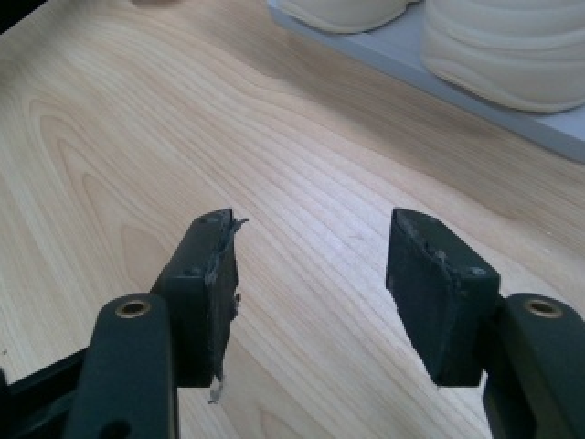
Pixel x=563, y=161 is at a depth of 17.4 cm.
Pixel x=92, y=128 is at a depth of 27.3 cm.
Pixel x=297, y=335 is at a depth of 16.6 cm.
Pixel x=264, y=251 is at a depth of 19.0 cm.
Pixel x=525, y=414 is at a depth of 6.3 cm.
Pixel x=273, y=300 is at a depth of 17.7 cm.
